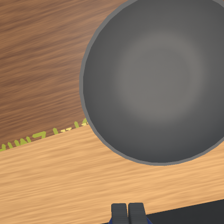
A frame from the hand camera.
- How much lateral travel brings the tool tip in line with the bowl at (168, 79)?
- right by 4.8 centimeters
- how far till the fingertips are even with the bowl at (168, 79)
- 11.8 centimeters
